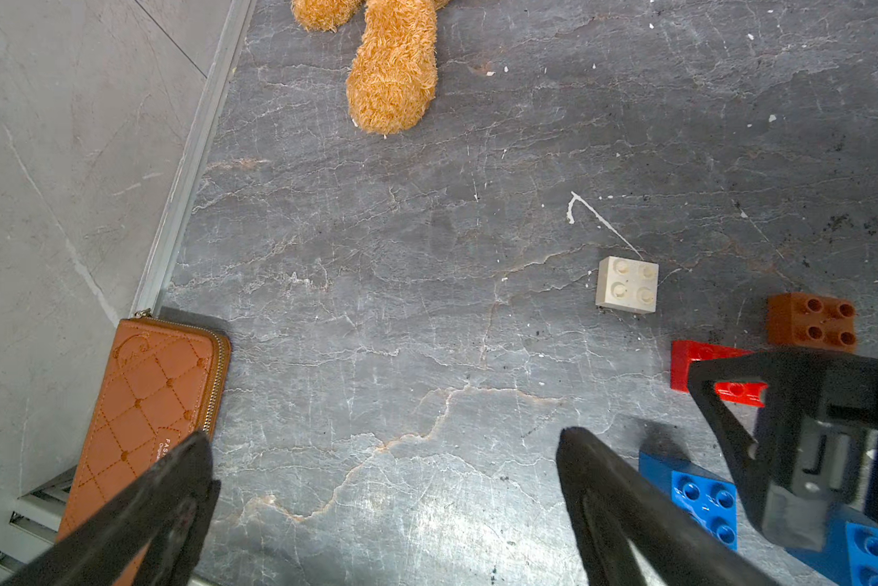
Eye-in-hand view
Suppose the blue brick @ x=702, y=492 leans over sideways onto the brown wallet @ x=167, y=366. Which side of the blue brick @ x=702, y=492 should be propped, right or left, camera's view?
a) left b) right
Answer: a
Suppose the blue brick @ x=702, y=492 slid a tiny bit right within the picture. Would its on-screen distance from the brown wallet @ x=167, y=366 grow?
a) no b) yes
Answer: b
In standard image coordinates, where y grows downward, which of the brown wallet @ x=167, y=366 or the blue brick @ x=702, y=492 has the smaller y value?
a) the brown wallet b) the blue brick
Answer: a
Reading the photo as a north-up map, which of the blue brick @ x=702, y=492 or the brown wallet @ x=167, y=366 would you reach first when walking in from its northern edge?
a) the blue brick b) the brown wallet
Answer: b
